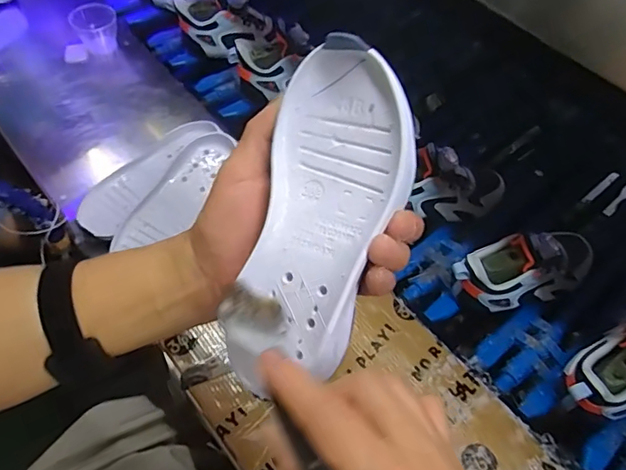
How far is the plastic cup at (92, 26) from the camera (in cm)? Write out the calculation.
Edges: (94, 2), (93, 54)
True size ≈ 8.0 cm
Size in pixels = √((94 − 93)² + (54 − 2)²) = 52 px
Focal length ≈ 490 px
Distance from the camera = focal length × true size ÷ size in pixels = 490 × 8.0 ÷ 52 = 75.4 cm
